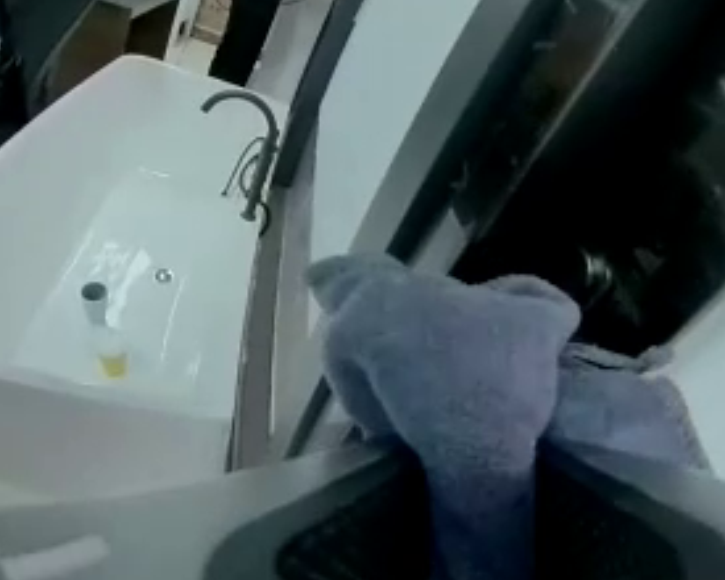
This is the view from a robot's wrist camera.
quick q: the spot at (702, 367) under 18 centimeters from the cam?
yes
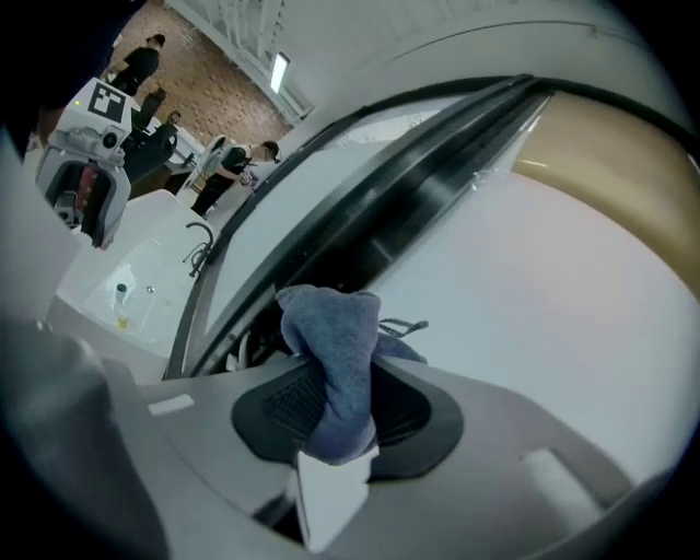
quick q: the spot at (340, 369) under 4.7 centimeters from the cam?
no
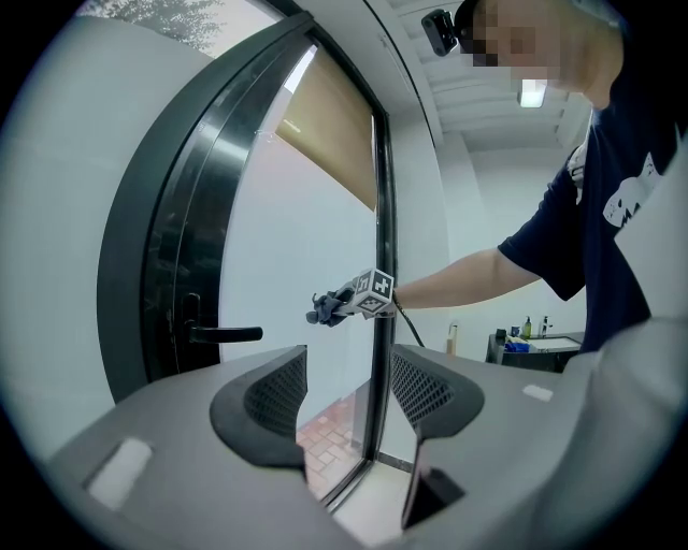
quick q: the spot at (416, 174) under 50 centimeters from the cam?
no
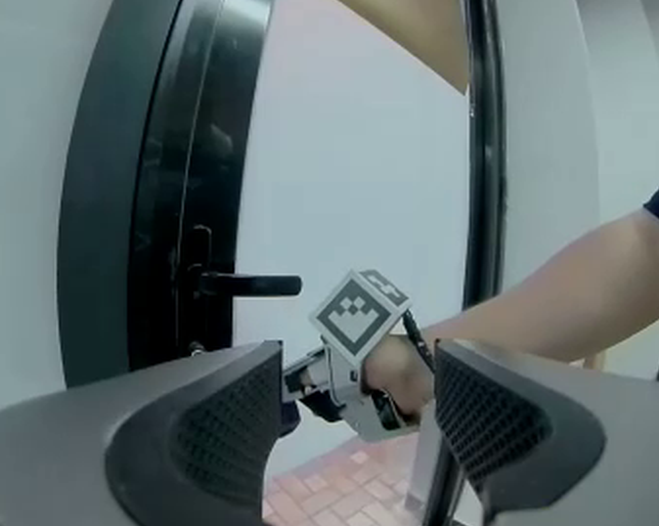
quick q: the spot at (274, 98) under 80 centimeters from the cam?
yes
